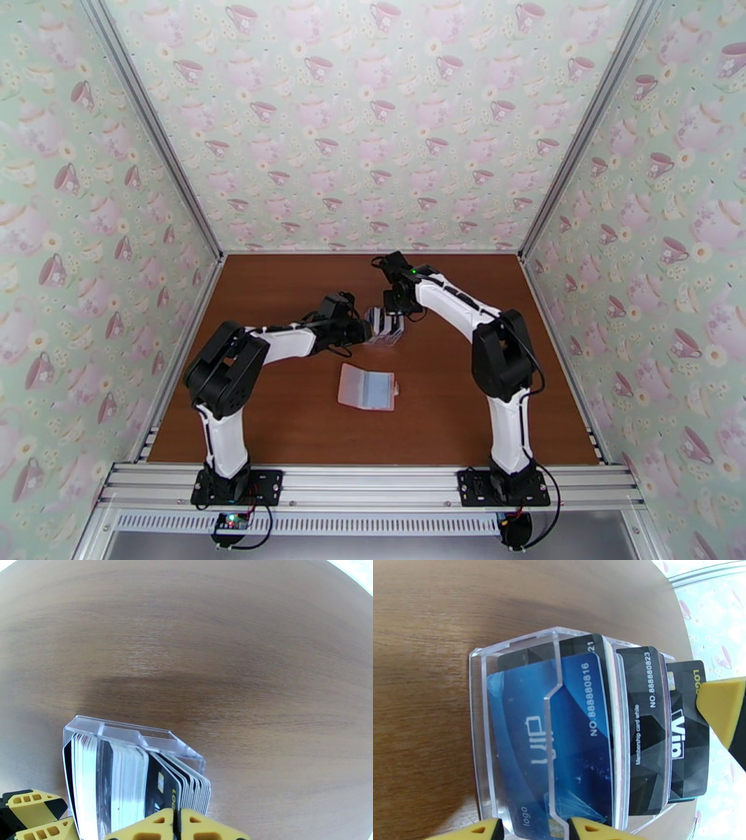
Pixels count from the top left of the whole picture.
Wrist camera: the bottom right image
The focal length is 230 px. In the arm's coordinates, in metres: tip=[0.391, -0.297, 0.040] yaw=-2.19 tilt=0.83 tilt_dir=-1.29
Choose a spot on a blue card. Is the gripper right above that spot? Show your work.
Blue card: pixel (577, 742)
Going straight down, the gripper lands at: (543, 822)
Error right in the picture ≈ -0.002 m
Error up in the picture ≈ 0.035 m
Picture right, in the arm's axes = (cos(yaw), sin(yaw)) = (cos(-2.19), sin(-2.19)) = (-0.580, -0.814)
Picture up, in the arm's axes = (-sin(yaw), cos(yaw)) = (0.814, -0.580)
Move = error right * picture right + error up * picture up = -0.002 * (-0.580, -0.814) + 0.035 * (0.814, -0.580) = (0.030, -0.019) m
New position = tip + move = (0.391, -0.297) + (0.030, -0.019) = (0.421, -0.316) m
Length of the move = sqrt(0.030^2 + (-0.019)^2) = 0.036 m
Lined up (within 0.02 m)? 0.036 >= 0.02, so no
